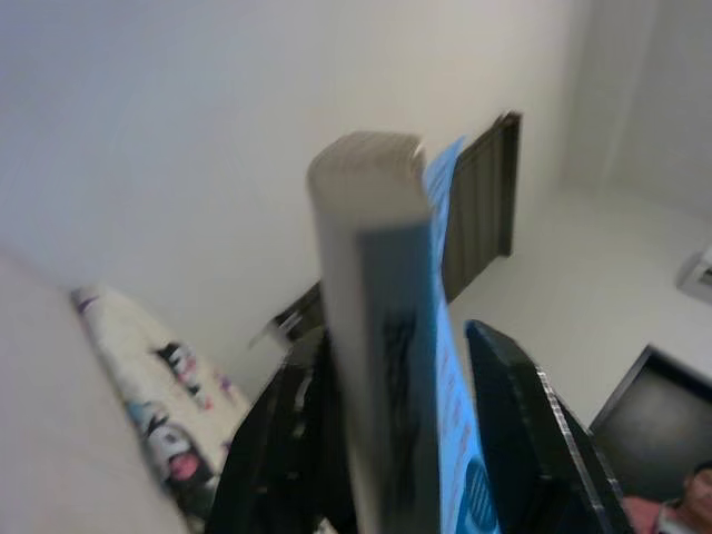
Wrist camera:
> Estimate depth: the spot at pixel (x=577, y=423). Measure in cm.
7.6 centimeters
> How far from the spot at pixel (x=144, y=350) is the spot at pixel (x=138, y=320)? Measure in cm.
14.6 centimeters
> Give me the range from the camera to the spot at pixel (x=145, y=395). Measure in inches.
32.9 inches
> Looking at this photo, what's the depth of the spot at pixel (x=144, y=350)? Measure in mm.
1004 millimeters
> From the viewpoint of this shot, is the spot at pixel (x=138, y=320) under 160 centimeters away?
yes
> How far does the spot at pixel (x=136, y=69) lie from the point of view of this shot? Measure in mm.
866 millimeters
